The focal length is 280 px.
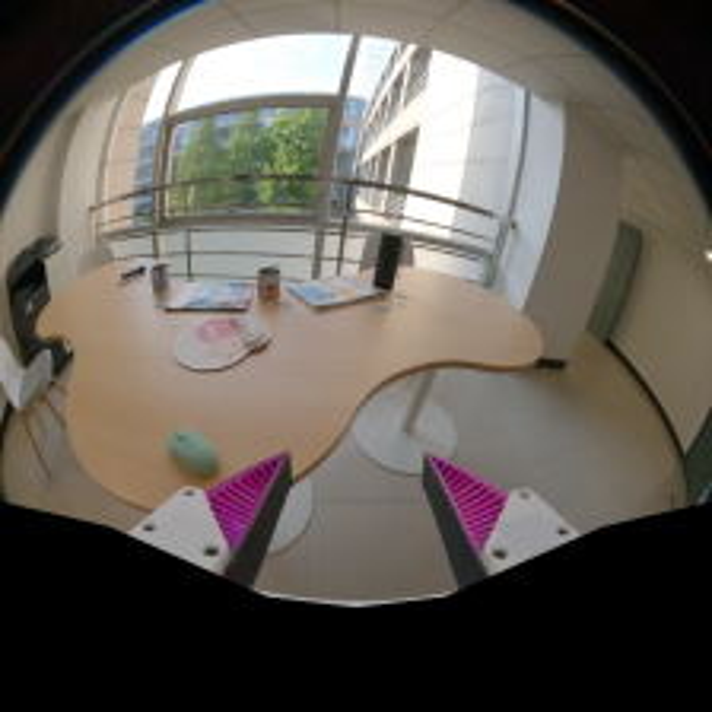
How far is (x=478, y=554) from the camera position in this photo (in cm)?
6.3

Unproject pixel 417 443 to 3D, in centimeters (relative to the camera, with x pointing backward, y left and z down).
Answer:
(-135.7, -31.5, 45.3)

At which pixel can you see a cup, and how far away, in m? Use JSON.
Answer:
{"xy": [157, 278], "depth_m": 0.764}

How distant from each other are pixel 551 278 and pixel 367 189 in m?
1.593

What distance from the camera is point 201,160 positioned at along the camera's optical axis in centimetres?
153.7

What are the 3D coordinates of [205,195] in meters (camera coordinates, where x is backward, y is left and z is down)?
(-1.732, 1.235, -1.301)

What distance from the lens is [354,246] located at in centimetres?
210.9

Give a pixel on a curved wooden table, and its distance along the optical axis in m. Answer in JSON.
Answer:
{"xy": [319, 357], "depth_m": 0.622}

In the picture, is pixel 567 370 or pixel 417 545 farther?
pixel 567 370

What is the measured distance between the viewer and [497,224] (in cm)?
199.0

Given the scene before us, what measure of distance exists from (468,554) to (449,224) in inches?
96.11

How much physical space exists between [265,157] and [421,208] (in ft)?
4.282

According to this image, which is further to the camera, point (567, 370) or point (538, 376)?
point (567, 370)

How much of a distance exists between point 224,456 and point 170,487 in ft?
0.358

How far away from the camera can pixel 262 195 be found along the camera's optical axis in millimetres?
1829

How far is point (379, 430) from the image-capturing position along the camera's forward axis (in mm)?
1391

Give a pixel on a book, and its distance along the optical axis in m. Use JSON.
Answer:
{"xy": [328, 294], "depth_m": 0.884}

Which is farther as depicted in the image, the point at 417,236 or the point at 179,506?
the point at 417,236

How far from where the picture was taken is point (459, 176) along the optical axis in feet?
7.654

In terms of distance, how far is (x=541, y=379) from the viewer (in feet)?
6.752

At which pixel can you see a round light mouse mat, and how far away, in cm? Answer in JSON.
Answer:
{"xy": [217, 341], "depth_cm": 60.6}
